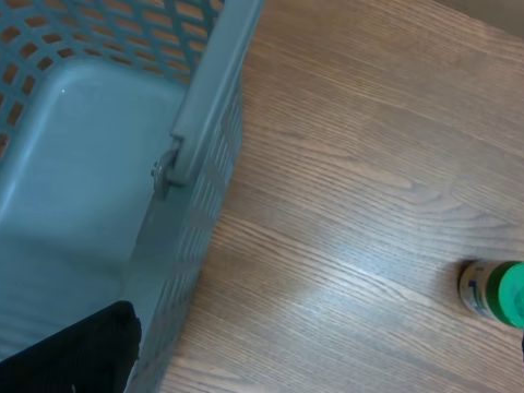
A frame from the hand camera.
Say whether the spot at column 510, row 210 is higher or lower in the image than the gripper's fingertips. In the image, the spot at column 510, row 210 appears higher than the gripper's fingertips.
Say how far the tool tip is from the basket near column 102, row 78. Approximately 44.9 centimeters.
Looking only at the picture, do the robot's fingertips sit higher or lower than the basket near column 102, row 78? The robot's fingertips are lower in the picture.
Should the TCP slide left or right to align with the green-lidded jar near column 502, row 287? Right for the green-lidded jar near column 502, row 287.
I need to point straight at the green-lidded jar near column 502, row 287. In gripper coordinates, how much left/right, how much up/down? You'd move 15.5 centimeters to the right and 12.1 centimeters down.
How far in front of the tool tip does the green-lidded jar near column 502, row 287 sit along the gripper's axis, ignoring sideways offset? 15.7 centimeters ahead.
